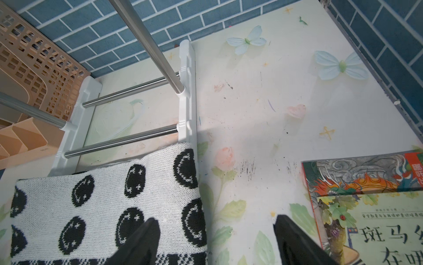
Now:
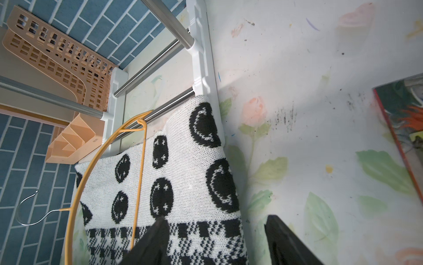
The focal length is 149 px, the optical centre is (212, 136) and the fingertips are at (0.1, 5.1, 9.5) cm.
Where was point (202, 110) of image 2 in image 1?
[187, 155]
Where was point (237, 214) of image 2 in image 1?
[204, 248]
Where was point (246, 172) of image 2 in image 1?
[214, 209]
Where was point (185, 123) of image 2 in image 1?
[169, 163]
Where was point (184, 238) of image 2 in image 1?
out of view
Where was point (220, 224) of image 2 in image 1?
[190, 257]
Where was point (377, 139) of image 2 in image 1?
[301, 196]
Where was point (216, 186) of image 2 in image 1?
[190, 222]
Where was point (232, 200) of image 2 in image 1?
[202, 235]
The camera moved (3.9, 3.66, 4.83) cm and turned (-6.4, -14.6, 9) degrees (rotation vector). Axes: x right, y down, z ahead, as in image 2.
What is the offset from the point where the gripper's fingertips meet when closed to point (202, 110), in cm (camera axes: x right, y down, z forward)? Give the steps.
Same point in image 1: (187, 155)
Lens distortion: small, but non-square pixels can throw off triangulation
Estimated depth ~ 20.9 cm
Right of the camera ~ -1.4 cm
Down from the camera ~ -3.4 cm
Offset = (right, down, depth) - fingertips = (-1.4, -3.4, 20.9) - (0.1, 5.1, 9.5) = (-1.5, -8.5, 11.4) cm
Would the fingertips close on that exact spot? no
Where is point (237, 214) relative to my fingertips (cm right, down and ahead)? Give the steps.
Same point in image 1: (204, 248)
Lens distortion: small
With the camera's turn undone = (204, 248) rotated by (6.4, 14.6, -9) degrees = (257, 224)
Parallax in x = 257 - 237 = 20 px
Pixels from centre = 257 - 212 = 45 px
Depth = (focal length * move right - pixels from centre * move ahead) / parallax = (149 * 3.9 - 45 * 4.83) / 20 = (581.1 - 217.35) / 20 = 363.75 / 20 = 18.2 cm
Right of the camera ~ 3.0 cm
Down from the camera ~ 8.9 cm
Offset = (right, down, depth) - fingertips = (3.0, 8.9, 18.2) - (0.1, 5.1, 9.5) = (2.9, 3.8, 8.7) cm
Would the fingertips close on that exact spot? no
